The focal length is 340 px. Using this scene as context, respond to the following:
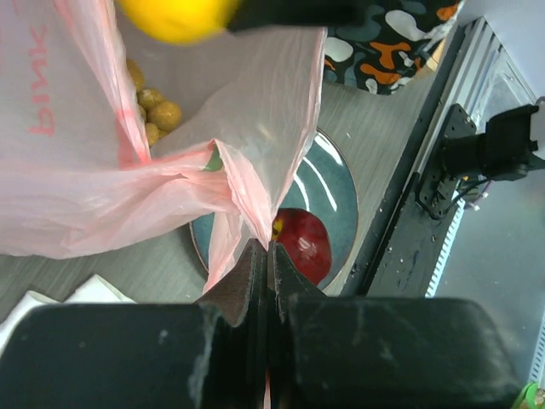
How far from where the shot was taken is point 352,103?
453 mm

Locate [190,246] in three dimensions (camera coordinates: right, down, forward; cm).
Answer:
(-8.3, 4.0, 33.5)

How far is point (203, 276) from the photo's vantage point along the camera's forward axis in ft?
1.11

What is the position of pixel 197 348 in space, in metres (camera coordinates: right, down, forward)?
(-0.007, 0.013, 0.031)

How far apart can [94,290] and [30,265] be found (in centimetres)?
5.3

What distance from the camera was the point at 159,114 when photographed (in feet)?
0.93

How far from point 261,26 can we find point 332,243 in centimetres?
27.0

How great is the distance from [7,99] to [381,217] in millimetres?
437

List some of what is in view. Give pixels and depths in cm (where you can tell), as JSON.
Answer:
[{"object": "pink bag", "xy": [77, 196]}, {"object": "yellow pear", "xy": [174, 17]}, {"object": "blue plate", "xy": [336, 196], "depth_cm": 40.9}]

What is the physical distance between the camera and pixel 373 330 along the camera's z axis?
0.105 feet

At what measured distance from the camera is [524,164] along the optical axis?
416 mm

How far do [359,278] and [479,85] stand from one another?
1.431 ft

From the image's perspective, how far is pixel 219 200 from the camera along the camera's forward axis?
0.526 ft

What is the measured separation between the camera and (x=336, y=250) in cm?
40.0

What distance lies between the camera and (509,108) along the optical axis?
65.3 cm

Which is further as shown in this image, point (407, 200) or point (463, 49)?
point (463, 49)

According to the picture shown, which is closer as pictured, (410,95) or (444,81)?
(410,95)

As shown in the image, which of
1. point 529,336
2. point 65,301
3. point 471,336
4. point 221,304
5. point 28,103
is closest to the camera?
point 471,336
